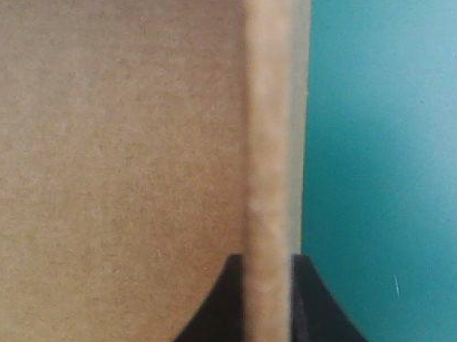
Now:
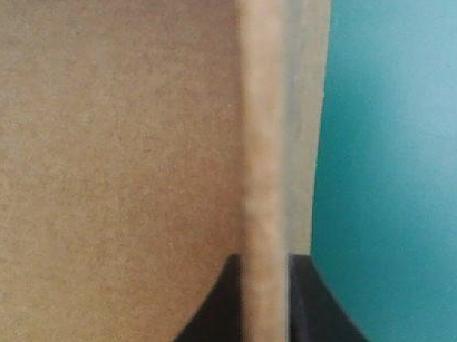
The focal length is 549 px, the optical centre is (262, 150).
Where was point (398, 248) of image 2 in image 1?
[316, 210]
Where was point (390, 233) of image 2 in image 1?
[310, 197]
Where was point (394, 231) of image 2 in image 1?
[313, 195]
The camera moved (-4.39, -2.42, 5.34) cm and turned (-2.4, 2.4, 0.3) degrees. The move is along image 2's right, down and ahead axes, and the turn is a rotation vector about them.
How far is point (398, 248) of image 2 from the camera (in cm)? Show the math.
Match in image 1: (316, 210)
Lens distortion: small
Without the rotation = (316, 210) rotated by (2.4, -2.4, -0.3) degrees = (293, 186)
Parallax in x = 293 - 398 = -105 px
Pixels from centre = 293 - 262 = 31 px
Depth = (focal length * move right - pixels from centre * move ahead) / parallax = (549 * (-4.39) - 31 * 5.34) / (-105) = (-2410.11 - 165.54) / (-105) = -2575.65 / (-105) = 24.5 cm
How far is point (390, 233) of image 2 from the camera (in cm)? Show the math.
Match in image 1: (310, 197)
Lens distortion: small
Without the rotation = (310, 197) rotated by (2.4, -2.4, -0.3) degrees = (287, 174)
Parallax in x = 287 - 390 = -103 px
Pixels from centre = 287 - 262 = 25 px
Depth = (focal length * move right - pixels from centre * move ahead) / parallax = (549 * (-4.39) - 25 * 5.34) / (-103) = (-2410.11 - 133.5) / (-103) = -2543.61 / (-103) = 24.7 cm
